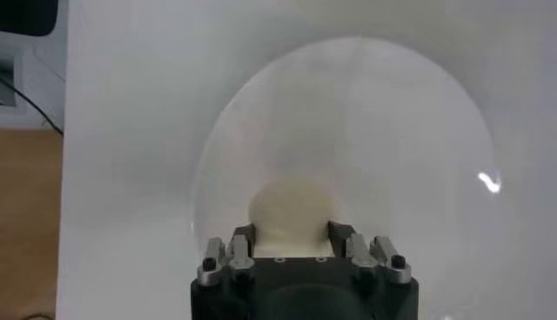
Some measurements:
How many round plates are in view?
There is one round plate in view.
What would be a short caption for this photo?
Gripper with a pale, rounded item over a plate
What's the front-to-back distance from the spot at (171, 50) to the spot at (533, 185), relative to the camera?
0.081 meters.
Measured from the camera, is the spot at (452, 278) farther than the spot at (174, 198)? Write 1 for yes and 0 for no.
1
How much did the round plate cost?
The photo doesn't show the plate's price, so I can't tell.
